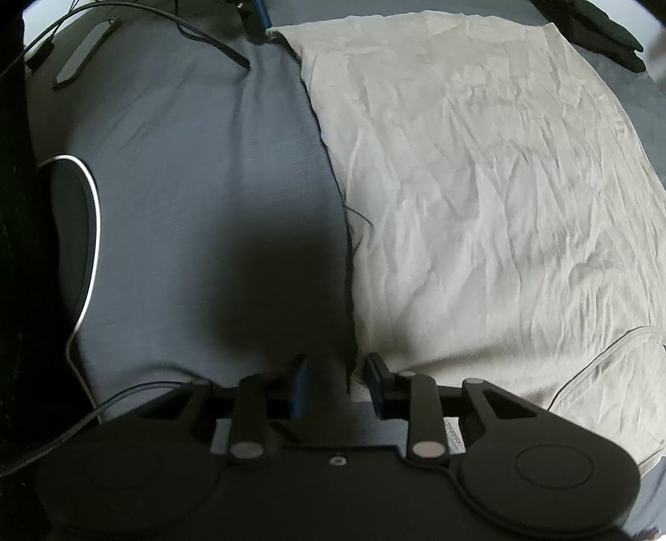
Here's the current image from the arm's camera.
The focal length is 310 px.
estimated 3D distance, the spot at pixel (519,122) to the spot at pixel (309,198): 18.1 cm.
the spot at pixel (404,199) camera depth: 18.0 cm.
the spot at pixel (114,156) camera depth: 18.2 cm.
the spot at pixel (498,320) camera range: 16.9 cm.
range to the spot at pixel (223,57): 19.4 cm.
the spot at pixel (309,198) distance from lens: 18.2 cm.
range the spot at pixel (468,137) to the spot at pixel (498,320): 12.9 cm.
